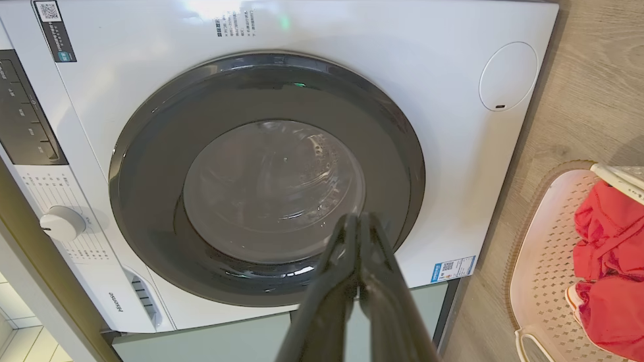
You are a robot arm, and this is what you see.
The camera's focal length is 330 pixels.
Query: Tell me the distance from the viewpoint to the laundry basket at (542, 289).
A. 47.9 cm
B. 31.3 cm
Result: A. 47.9 cm
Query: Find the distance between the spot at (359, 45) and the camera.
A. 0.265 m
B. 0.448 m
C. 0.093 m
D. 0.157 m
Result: B. 0.448 m
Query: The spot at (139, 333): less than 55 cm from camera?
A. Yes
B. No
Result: B. No
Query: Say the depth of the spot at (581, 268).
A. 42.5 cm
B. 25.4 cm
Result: A. 42.5 cm
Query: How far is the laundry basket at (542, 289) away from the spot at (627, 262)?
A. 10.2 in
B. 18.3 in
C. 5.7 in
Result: C. 5.7 in
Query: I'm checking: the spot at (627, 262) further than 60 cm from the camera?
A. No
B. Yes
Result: A. No
